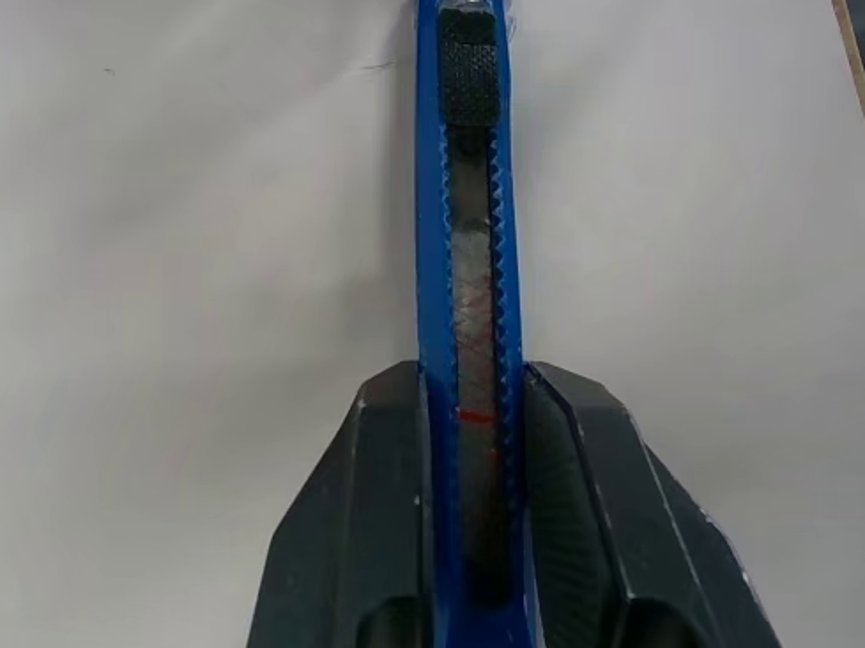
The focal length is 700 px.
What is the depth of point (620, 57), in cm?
12.0
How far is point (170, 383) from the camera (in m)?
0.10
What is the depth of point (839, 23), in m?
0.12
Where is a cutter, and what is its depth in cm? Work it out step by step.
Pixel: (467, 268)
Endpoints: (418, 320), (520, 315)
Size in the image = √((520 − 418)² + (320 − 315)²) = 102 px
Actual size ≈ 1.4 cm
Depth = focal length × actual size / size in the image = 700 × 1.4 / 102 = 9.6 cm
